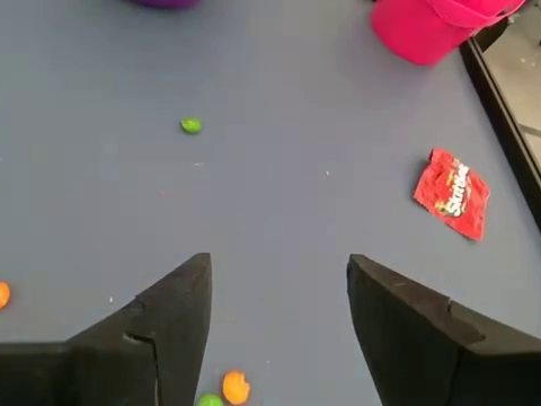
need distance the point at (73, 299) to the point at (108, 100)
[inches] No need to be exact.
6 inches
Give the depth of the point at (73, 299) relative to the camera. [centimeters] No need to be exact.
19 centimeters
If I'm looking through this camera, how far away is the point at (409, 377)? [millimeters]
75 millimeters
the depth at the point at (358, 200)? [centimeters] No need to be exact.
31 centimeters
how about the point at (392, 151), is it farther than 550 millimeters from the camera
Nope
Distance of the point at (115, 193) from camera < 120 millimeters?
Nope
